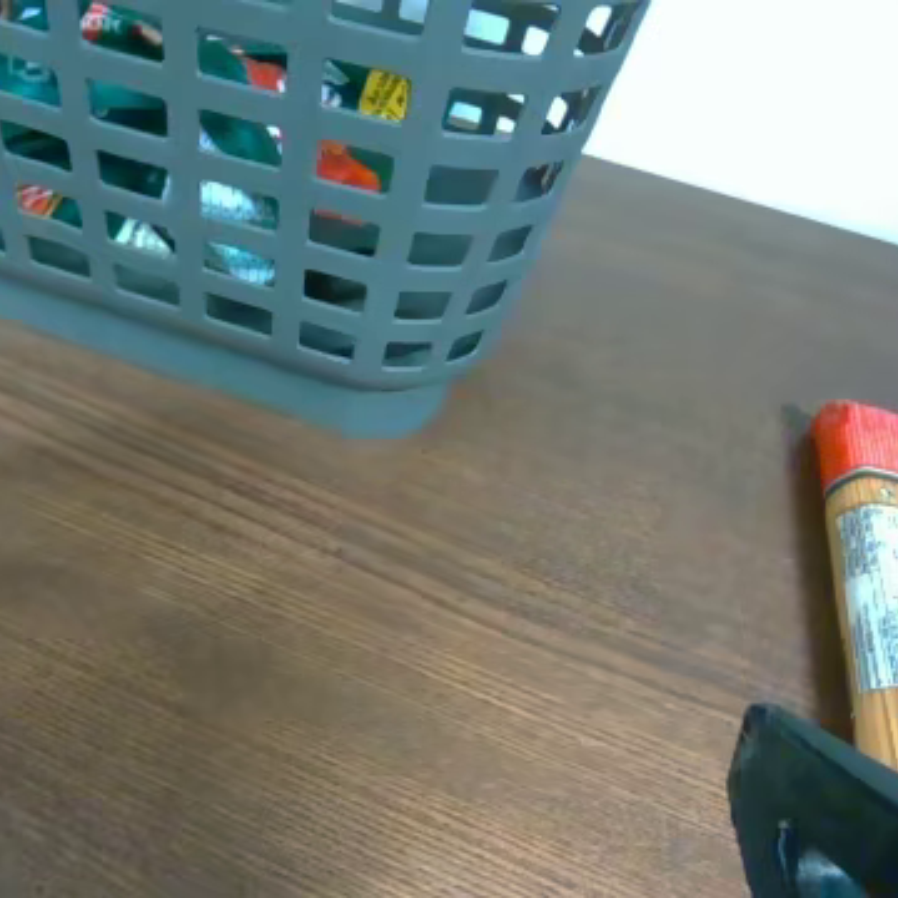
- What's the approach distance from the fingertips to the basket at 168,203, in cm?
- 20.8 centimeters
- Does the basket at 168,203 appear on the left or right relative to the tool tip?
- left
